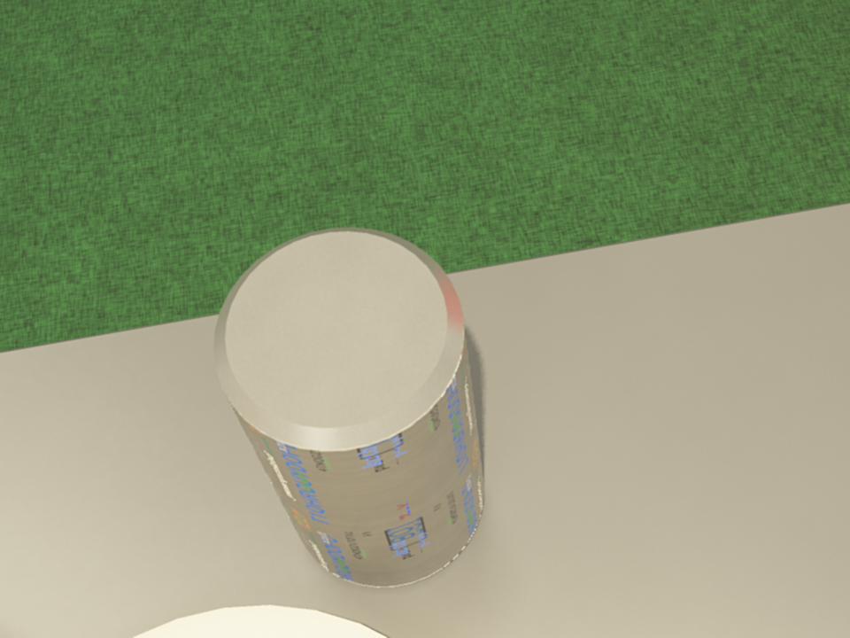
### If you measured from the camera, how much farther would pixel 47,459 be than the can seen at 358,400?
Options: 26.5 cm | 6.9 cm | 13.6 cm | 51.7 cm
13.6 cm

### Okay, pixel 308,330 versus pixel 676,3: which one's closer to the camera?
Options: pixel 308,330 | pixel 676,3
pixel 308,330

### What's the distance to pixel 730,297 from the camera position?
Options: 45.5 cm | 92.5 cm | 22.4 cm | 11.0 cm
45.5 cm

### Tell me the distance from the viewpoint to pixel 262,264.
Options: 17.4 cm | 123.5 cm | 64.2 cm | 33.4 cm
33.4 cm

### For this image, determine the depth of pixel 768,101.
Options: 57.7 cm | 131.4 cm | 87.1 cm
131.4 cm

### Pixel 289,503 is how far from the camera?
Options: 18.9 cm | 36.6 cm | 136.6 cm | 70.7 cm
36.6 cm

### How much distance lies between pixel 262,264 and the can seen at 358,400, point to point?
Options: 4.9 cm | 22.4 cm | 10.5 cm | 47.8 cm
4.9 cm

